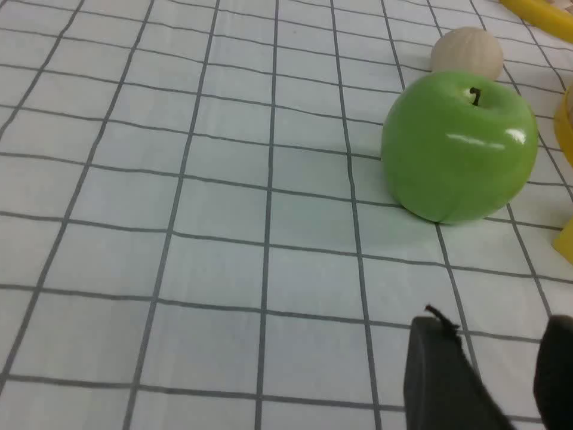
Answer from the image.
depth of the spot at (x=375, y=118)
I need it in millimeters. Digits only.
352

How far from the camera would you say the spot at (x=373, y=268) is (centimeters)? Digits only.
26.2

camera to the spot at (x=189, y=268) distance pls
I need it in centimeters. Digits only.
24.0

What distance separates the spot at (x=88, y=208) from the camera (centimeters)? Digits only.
25.3

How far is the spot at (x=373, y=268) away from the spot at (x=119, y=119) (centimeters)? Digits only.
16.1

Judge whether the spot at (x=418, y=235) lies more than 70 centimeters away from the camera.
No

